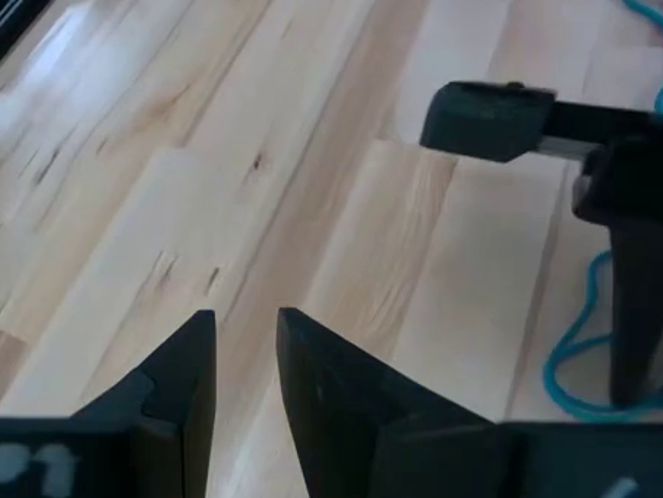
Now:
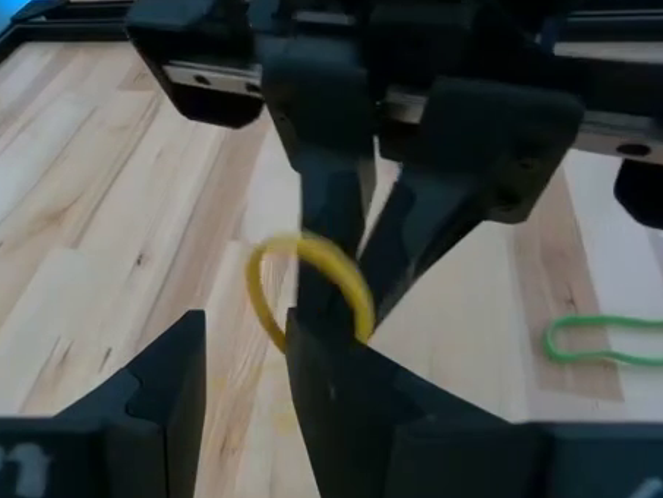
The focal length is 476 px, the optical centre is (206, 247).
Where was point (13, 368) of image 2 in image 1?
[114, 282]
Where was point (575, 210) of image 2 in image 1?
out of view
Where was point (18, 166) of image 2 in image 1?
[125, 49]
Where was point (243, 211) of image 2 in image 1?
[396, 99]
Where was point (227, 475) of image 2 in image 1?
hidden
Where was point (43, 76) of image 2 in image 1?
out of view
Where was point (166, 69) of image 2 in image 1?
moved
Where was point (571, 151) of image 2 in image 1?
out of view
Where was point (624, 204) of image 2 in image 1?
moved
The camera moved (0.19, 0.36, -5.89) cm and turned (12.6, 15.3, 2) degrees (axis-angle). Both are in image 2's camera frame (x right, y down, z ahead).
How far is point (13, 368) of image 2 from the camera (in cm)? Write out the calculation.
In image 1: (114, 282)
Lens distortion: small
With the camera's turn undone = (114, 282) rotated by (-12.6, -15.3, -2) degrees = (-33, 406)
Parallax in x = -33 - 13 = -46 px
Pixels from centre = -33 - 206 = -239 px
Depth = (focal length * move right - pixels from centre * move ahead) / parallax = (476 * 0.19 - (-239) * (-5.89)) / (-46) = (90.44 - 1407.71) / (-46) = -1317.27 / (-46) = 28.6 cm
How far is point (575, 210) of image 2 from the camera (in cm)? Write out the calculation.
In image 1: out of view, so can't triangulate
Depth by eye ~ 31.1 cm
